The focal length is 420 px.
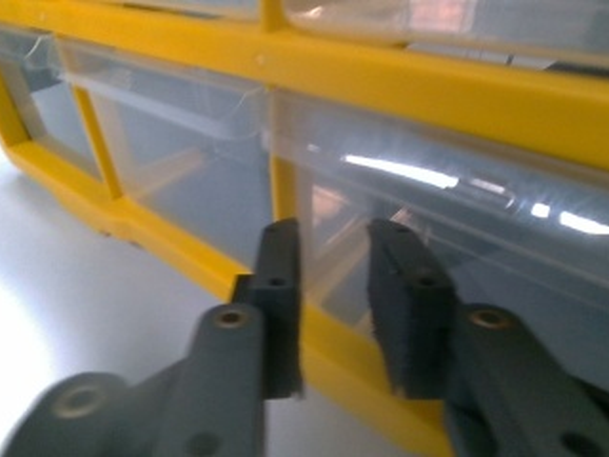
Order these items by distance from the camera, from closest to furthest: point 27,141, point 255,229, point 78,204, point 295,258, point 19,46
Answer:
point 295,258 < point 255,229 < point 19,46 < point 78,204 < point 27,141

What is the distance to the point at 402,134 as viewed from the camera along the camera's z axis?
87 mm

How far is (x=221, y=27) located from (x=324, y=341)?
0.329 feet

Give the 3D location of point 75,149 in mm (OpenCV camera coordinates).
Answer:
(-129, -45, 230)

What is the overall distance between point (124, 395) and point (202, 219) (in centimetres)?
11.9

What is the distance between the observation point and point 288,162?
4.64 inches

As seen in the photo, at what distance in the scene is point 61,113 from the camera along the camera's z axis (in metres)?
0.218

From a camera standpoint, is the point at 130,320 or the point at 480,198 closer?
the point at 480,198

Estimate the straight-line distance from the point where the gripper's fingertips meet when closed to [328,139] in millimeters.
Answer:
31

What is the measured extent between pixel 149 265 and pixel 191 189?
0.061 meters

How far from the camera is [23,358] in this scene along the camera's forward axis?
0.167m

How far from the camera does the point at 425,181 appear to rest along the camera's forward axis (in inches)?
3.43

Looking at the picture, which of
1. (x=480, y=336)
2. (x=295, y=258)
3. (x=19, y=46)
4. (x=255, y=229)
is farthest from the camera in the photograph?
(x=19, y=46)

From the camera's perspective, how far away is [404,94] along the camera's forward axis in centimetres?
8.0

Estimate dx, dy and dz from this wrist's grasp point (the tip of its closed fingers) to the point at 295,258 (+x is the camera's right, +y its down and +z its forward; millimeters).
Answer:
(-9, 0, -25)

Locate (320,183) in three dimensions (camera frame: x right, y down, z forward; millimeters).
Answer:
(5, -13, 117)

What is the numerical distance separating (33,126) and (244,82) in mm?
221

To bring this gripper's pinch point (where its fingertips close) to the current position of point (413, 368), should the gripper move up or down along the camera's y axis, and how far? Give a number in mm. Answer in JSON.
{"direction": "down", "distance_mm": 21}

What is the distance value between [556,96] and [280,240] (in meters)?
0.057

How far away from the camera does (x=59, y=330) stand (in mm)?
178

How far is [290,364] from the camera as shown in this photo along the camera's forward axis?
0.079 m

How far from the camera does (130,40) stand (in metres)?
0.131

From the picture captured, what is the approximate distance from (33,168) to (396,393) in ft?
0.859

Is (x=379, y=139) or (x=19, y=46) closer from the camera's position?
(x=379, y=139)

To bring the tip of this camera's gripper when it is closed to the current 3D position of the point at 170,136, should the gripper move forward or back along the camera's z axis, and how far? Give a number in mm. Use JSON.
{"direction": "forward", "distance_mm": 49}

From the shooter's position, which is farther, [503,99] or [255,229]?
[255,229]

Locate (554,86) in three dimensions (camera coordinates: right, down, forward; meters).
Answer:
(0.039, -0.022, 0.065)
